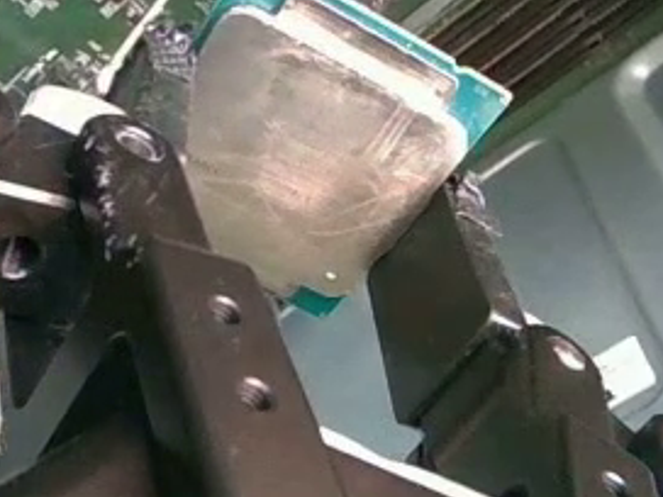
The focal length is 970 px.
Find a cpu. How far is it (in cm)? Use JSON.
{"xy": [320, 152], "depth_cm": 14.4}
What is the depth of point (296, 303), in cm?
16.3
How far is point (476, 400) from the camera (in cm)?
12.0
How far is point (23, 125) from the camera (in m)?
0.114
